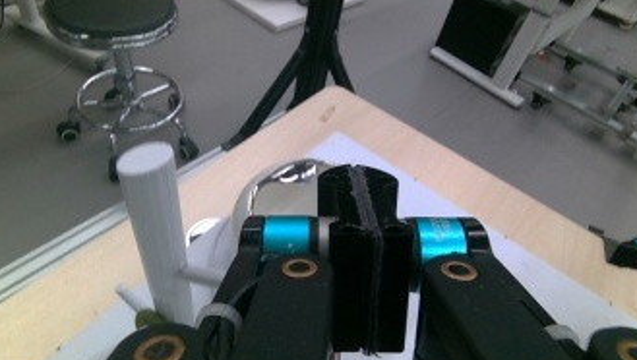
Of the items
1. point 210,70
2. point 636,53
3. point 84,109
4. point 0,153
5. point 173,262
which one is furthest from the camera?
point 636,53

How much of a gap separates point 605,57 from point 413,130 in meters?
2.36

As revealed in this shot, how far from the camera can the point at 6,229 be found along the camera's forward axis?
107.6cm

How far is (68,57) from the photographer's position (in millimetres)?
1570

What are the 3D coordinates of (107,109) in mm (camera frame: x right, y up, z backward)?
(-695, 233, -1373)

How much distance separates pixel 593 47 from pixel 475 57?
3.382 feet

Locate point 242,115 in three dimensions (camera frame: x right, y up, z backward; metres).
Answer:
(-0.275, 0.236, -1.529)

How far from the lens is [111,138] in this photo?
3.982ft

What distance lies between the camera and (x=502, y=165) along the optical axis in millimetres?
1584

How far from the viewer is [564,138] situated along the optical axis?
1.77m

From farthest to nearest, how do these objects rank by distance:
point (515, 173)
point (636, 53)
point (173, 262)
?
1. point (636, 53)
2. point (515, 173)
3. point (173, 262)

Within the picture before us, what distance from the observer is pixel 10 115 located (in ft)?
4.36

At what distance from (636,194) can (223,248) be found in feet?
5.83

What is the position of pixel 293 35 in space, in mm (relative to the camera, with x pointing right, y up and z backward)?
(-118, 673, -1963)

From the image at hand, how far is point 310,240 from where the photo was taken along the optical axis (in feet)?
0.29

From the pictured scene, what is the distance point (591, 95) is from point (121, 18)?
2.08 metres

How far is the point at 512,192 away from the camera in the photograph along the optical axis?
58.4 cm

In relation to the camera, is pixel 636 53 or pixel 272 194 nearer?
pixel 272 194

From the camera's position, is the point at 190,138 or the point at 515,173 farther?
the point at 515,173

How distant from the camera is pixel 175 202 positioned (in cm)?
16.2

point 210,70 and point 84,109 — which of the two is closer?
point 84,109

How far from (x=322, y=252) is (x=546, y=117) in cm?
206.6
